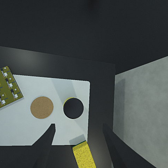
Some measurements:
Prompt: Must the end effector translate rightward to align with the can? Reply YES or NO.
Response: NO.

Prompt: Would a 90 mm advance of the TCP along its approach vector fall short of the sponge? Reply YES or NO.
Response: YES.

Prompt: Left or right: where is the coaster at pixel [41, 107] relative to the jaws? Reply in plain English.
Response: Compared with the jaws, the coaster is off to the left.

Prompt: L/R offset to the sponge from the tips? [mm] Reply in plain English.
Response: Compared with the fingertips, the sponge sits off to the side by 23 mm right.

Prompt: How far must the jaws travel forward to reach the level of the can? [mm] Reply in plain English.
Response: Counting only the direction the gripper points, the can is ahead of the jaw tips by 180 mm.

